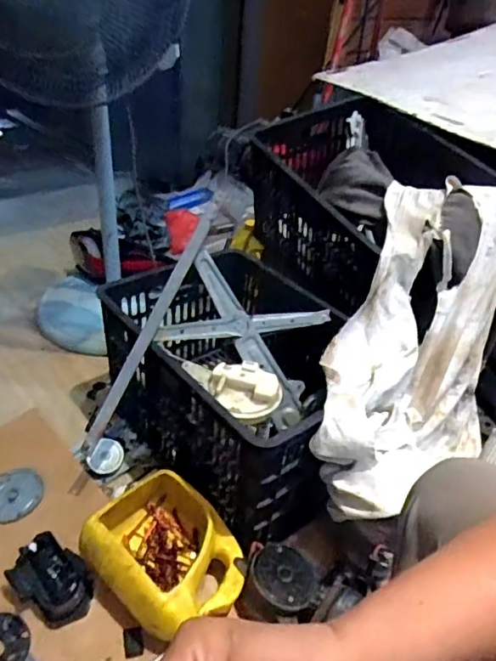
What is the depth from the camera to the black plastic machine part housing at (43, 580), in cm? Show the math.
Edge pixels: (19, 549), (88, 611)
Actual span across the view ~ 13.3 cm
Span in the image = sqrt((88 - 19)**2 + (611 - 549)**2) = 93 px
Focal length ~ 520 px
Distance from the camera = focal length * actual span / span in the image = 520 * 13.3 / 93 = 74.4 cm
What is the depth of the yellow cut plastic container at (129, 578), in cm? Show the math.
Edge pixels: (127, 489), (224, 614)
Actual span across the view ~ 23.1 cm
Span in the image = sqrt((224 - 127)**2 + (614 - 489)**2) = 158 px
Distance from the camera = focal length * actual span / span in the image = 520 * 23.1 / 158 = 76.0 cm
